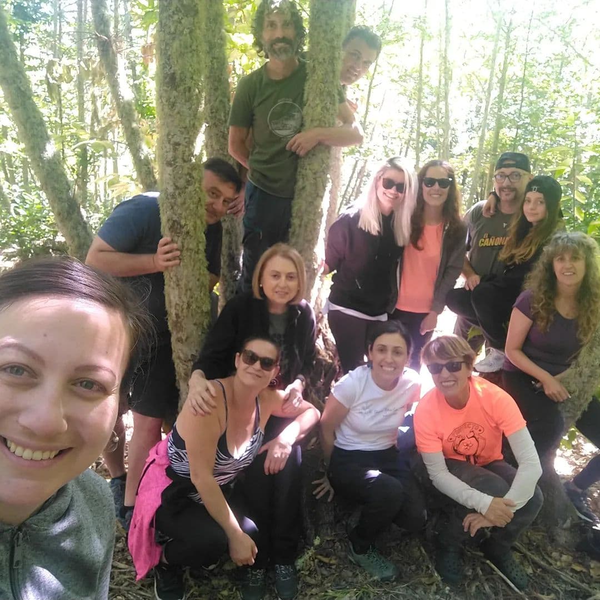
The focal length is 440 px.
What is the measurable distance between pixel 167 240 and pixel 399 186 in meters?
1.75

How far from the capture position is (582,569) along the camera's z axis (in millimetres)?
2982

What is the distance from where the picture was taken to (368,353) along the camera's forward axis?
3.16 metres

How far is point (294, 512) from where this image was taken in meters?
2.74

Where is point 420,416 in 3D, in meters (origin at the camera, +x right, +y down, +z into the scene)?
(0.79, 0.76, 2.89)

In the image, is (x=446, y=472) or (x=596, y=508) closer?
(x=446, y=472)

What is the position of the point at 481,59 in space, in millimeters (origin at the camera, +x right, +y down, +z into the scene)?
(6192, -8221, 15156)

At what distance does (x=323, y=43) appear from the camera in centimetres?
309

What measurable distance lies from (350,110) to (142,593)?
139 inches

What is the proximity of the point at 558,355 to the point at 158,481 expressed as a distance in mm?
2823

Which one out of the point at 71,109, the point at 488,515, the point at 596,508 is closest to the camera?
the point at 488,515

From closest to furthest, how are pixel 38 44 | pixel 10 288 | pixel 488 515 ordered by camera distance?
pixel 10 288, pixel 488 515, pixel 38 44

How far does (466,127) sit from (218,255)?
20.8 m

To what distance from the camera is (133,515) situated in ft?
8.52

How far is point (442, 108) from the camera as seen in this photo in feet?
65.5

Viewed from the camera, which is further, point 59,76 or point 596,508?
point 59,76

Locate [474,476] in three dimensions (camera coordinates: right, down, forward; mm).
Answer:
(1113, 1127, 2828)

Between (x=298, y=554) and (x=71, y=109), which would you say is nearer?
(x=298, y=554)

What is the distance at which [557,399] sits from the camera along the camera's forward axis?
313 cm

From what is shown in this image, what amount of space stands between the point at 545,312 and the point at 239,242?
243 centimetres

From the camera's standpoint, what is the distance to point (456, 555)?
287 cm

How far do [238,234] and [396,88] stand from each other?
15.7 m

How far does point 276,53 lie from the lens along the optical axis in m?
3.10
